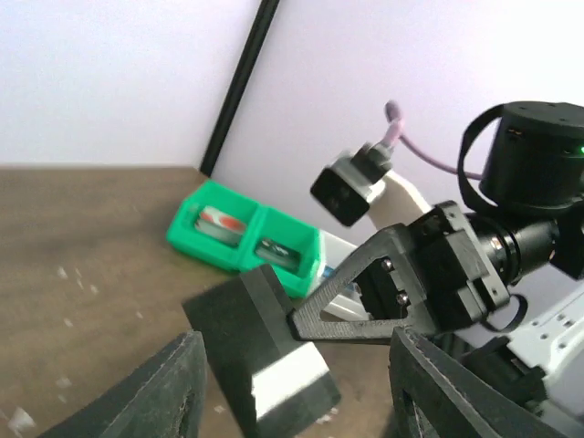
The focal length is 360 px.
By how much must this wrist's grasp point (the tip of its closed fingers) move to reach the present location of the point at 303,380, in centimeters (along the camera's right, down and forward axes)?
(0.3, 4.7, 8.8)

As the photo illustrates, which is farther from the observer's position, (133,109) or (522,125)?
(133,109)

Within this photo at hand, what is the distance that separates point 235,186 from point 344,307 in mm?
523

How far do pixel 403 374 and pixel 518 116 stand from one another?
0.187 meters

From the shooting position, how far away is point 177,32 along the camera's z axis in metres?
0.714

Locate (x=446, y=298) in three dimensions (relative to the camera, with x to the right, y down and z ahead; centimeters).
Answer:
(8.1, 4.1, 19.0)

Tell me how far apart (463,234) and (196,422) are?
16.0cm

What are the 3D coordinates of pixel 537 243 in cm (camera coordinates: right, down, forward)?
(16.1, 1.4, 23.6)

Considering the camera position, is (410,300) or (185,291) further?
(185,291)

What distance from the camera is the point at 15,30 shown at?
50.8cm

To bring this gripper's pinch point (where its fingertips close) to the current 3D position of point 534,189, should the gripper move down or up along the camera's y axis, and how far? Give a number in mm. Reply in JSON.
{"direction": "up", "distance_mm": 54}

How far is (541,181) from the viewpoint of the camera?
208mm

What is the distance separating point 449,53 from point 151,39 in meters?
0.580

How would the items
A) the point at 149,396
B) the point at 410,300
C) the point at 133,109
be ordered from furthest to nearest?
the point at 133,109 > the point at 410,300 > the point at 149,396

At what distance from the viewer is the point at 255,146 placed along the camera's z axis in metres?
0.942

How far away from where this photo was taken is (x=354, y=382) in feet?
1.618

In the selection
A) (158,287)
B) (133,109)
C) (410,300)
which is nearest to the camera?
(410,300)

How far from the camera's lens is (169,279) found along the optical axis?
0.516m

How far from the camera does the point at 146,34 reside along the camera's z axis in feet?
2.178

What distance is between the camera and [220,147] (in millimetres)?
983

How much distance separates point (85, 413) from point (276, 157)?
0.880 m

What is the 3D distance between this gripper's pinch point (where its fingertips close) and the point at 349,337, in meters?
0.101

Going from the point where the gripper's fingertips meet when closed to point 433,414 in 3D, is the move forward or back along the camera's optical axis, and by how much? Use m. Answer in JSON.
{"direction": "back", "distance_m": 0.027}

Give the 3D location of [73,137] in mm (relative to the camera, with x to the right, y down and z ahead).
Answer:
(-416, -159, 662)

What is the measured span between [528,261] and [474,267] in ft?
0.254

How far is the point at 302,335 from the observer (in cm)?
18.7

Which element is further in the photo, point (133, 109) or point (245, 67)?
point (245, 67)
